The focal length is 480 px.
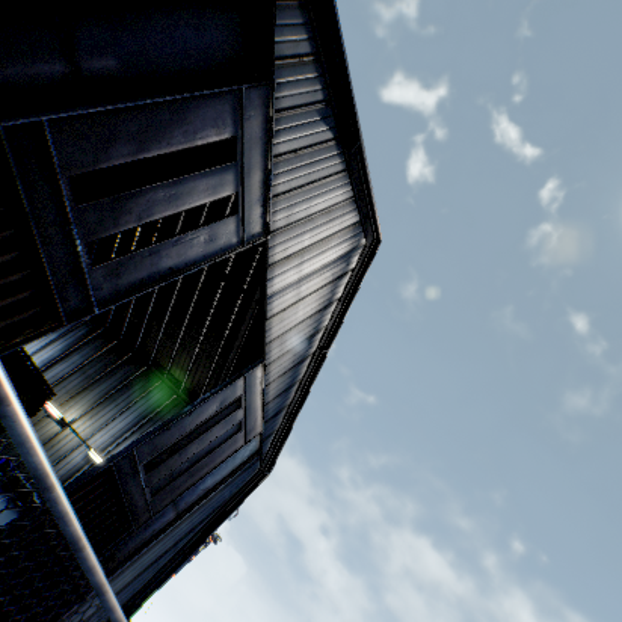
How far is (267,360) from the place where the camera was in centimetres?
1962

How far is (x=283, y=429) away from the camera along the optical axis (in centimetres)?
2408

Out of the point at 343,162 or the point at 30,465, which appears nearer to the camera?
the point at 30,465

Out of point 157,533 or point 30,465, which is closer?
point 30,465

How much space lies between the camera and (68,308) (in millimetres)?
11696

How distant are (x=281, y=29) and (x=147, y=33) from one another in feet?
10.8

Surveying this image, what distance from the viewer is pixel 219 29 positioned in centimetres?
1141

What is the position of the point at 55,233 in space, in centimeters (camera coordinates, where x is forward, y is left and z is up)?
(1054, 509, 156)

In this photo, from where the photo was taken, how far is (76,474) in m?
25.7

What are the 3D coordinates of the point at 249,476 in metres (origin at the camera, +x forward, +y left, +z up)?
(24.08, 2.88, -8.06)

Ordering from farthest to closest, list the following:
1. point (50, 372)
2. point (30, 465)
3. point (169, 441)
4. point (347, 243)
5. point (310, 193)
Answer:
point (50, 372), point (347, 243), point (169, 441), point (310, 193), point (30, 465)

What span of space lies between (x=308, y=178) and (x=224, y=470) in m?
13.2

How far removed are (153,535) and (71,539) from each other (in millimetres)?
20183

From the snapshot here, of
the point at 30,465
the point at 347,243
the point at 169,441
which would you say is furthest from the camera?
the point at 347,243

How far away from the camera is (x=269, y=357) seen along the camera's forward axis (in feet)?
64.3

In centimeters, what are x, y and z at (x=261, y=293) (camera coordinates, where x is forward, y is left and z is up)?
(1714, 163, 59)

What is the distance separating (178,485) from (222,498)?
451cm

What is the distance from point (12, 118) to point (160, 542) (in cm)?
1755

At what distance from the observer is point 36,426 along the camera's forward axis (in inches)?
1092

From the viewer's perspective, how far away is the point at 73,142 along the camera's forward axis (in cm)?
985

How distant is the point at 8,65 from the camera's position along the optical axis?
9090 mm

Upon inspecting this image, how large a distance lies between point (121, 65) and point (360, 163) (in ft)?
28.5
